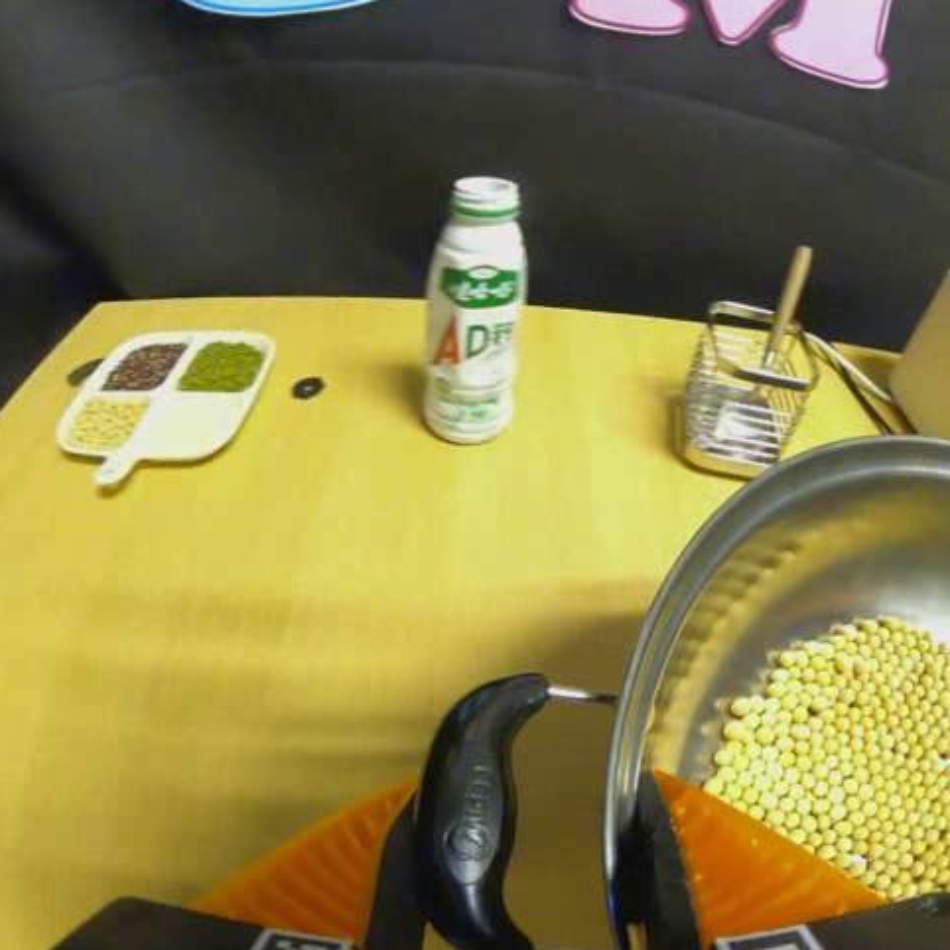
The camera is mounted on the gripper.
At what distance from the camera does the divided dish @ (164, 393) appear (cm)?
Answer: 43.4
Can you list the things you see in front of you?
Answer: I see a white bottle, a divided dish of beans and grains, a wire basket with a wooden-handled utensil, a pot of yellow beans, and my orange and black gripper on a yellow table.
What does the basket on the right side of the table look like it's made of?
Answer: It looks like it's made of shiny metal wire.
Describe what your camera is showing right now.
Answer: My gripper is at the black handle of a pot holding round yellow beans, with a bottle, a divided dish and a wire basket farther back on a yellow table in front of a dark cloth.
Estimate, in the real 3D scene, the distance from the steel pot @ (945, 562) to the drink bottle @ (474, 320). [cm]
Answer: 30.6
